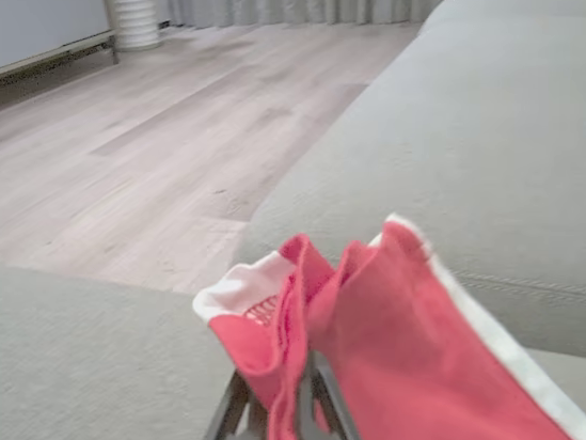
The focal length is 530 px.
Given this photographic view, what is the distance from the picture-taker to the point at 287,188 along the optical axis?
22.37 inches

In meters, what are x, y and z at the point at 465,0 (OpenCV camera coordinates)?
(0.482, -0.602, 1.620)

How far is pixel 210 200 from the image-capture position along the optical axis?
1.393m

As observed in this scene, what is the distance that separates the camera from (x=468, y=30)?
1.131 meters

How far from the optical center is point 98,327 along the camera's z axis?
32.8 centimetres

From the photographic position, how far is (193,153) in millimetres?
1704

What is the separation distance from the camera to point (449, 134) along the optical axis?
0.612 metres

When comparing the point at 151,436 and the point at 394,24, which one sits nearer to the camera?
the point at 151,436

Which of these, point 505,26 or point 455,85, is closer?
point 455,85

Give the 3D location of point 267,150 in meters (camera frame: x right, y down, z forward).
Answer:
(-0.080, -0.207, 1.677)

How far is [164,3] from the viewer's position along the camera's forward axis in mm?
3875

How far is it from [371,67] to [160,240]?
160.1 cm

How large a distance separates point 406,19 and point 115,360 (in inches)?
136.24

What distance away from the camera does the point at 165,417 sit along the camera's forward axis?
0.243 m

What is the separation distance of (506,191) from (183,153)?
1345mm

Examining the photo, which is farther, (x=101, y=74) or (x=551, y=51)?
(x=101, y=74)

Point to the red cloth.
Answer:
(447,412)

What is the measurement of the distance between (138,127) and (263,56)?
1.127 meters
